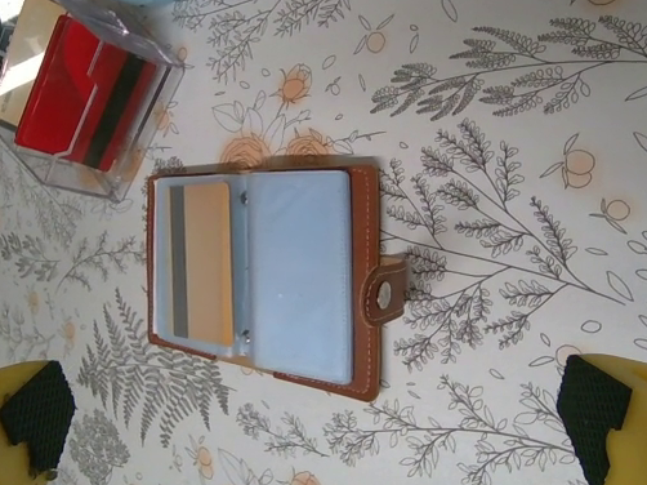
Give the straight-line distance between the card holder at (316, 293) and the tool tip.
Roughly 13.8 cm.
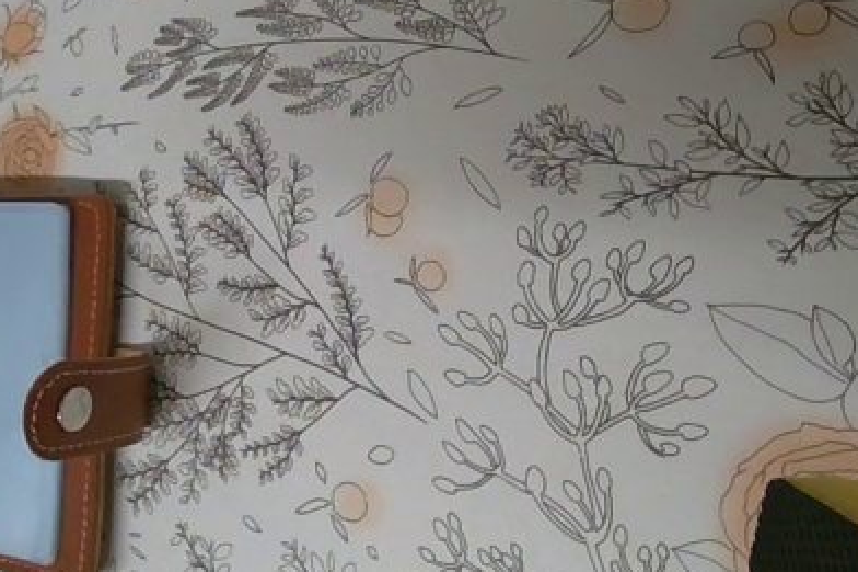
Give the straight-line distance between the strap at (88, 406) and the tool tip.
Roughly 12.0 cm.
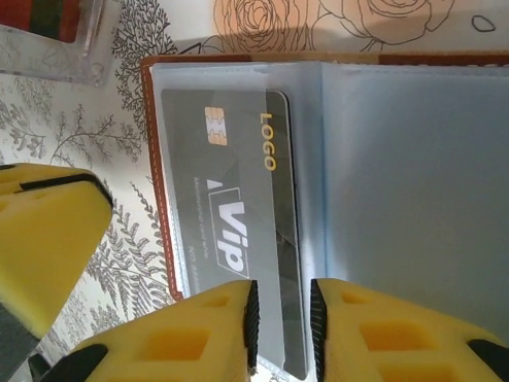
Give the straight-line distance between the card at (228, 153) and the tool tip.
Roughly 4.2 cm.
